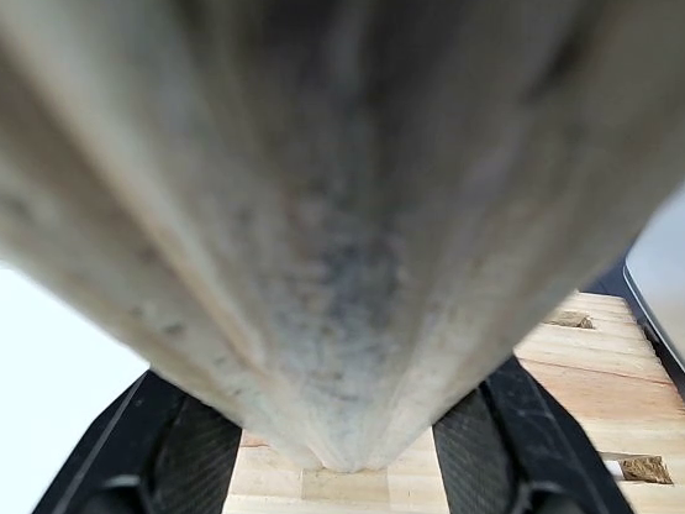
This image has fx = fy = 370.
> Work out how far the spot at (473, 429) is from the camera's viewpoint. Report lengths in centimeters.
Around 6.3 centimeters.
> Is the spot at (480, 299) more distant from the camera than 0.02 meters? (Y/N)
Y
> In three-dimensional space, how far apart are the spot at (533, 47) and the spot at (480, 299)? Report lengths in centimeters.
Somewhere around 3.0 centimeters.
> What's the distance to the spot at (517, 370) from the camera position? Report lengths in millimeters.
Around 65 millimeters.
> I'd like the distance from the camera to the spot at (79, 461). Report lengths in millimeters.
55 millimeters, roughly.
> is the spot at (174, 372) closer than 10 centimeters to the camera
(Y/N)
Y
